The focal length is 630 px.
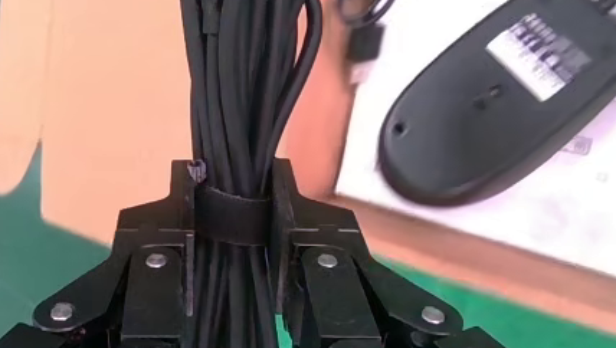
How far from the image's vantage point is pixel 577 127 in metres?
0.24

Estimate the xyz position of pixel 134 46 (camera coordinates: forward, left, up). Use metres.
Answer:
(0.342, 0.098, 0.072)

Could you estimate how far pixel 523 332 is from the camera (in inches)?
11.16

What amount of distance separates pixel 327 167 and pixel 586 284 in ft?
0.40

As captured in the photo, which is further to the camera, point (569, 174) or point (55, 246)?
point (55, 246)

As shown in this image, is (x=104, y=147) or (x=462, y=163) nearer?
(x=462, y=163)

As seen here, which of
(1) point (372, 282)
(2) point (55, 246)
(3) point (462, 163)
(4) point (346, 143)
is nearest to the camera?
(1) point (372, 282)

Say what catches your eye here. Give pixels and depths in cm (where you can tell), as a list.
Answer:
- black mouse [505,92]: 24.7 cm
- data cable [241,62]
- orange-brown box [61,19]: 38.3 cm

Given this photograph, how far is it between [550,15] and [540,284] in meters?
0.10

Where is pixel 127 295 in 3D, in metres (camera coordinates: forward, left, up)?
(0.107, 0.032, -0.021)

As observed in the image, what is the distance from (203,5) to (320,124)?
6.57 inches

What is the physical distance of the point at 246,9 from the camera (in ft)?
0.47

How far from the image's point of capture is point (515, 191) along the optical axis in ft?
0.92

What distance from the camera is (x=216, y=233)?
150 mm

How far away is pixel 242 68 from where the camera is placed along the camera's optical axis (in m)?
0.14

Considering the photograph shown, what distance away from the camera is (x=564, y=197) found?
0.27m

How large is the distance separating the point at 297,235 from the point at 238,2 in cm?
5.3

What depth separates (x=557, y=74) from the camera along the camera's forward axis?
0.24m
